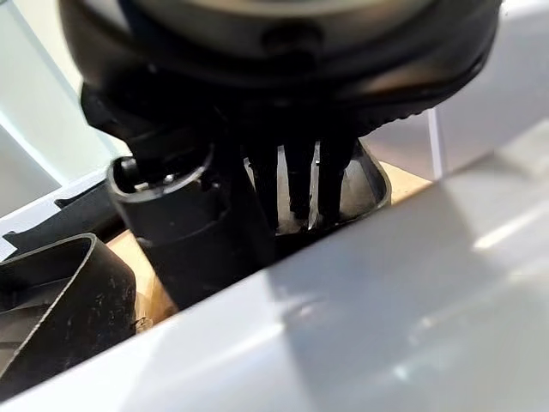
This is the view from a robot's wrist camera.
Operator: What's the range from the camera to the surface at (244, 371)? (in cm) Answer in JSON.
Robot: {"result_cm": 6.7}
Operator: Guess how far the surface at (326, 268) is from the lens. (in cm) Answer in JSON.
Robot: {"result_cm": 7.6}
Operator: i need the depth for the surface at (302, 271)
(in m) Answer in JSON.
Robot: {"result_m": 0.076}
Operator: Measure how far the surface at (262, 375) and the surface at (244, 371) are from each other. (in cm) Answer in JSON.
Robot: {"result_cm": 0.6}
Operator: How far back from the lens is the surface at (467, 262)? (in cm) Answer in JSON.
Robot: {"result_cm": 6.9}
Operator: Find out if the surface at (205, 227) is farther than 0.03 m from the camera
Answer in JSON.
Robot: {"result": true}
